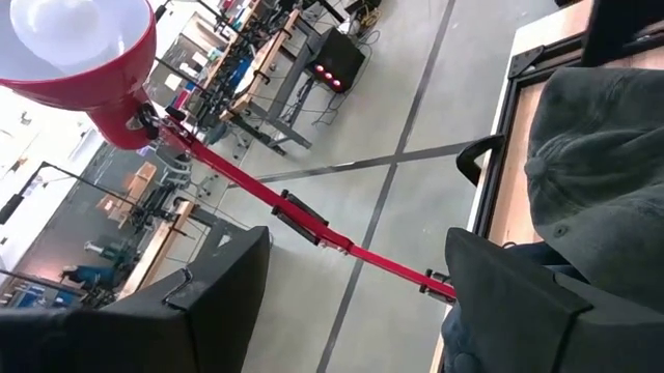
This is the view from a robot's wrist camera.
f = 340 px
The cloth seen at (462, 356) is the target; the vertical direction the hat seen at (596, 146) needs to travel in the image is down.
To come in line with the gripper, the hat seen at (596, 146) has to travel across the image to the left.
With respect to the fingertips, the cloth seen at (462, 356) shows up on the right side of the frame.
